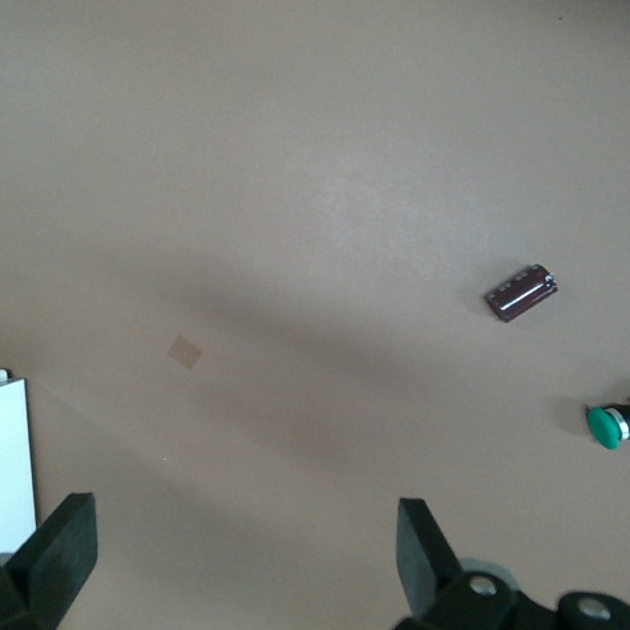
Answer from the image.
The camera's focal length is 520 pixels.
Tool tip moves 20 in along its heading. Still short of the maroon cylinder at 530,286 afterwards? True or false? False.
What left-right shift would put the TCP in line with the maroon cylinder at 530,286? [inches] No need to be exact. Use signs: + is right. +9
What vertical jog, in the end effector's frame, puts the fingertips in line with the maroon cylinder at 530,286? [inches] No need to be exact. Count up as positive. +2
